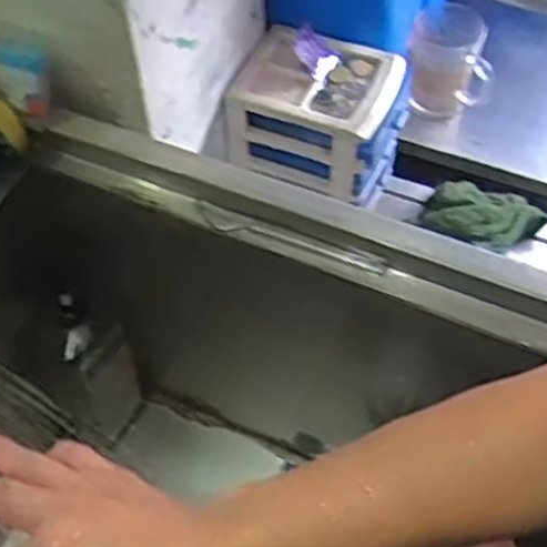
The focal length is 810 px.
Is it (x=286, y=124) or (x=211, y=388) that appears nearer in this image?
(x=286, y=124)

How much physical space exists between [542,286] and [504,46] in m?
0.596

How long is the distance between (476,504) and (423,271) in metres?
0.242

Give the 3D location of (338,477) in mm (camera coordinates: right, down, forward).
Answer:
(34, 105, 433)

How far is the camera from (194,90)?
0.768 meters

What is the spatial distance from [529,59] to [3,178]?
72.3 centimetres

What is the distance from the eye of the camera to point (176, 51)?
28.04 inches

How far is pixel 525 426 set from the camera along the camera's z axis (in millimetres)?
412

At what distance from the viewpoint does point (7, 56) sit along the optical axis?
680mm

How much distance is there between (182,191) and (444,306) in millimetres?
235

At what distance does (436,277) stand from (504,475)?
23.1cm

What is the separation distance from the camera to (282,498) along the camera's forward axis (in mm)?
434

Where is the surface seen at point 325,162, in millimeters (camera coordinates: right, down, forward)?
(57, -121, 872)

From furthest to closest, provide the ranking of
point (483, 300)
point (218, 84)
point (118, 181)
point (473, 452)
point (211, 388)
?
1. point (211, 388)
2. point (218, 84)
3. point (118, 181)
4. point (483, 300)
5. point (473, 452)

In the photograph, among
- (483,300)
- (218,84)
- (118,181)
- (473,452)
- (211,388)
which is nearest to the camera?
(473,452)

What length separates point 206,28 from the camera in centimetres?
75.4

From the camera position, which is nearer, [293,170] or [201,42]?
[201,42]

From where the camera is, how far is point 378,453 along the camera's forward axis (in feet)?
1.423

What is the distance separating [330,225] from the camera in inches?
25.30

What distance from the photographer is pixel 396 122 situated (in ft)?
2.825

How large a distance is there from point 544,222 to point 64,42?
562 millimetres

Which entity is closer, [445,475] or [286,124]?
[445,475]

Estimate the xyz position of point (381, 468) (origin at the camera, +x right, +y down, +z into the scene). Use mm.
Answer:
(55, 99, 428)
